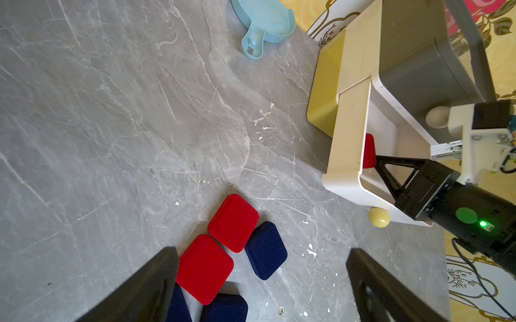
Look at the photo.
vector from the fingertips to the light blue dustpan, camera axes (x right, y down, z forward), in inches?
(0.8, -12.0, 10.6)
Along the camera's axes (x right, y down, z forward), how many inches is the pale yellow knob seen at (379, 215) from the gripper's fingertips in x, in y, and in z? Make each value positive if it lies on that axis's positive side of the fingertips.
(6.5, 1.0, 6.1)
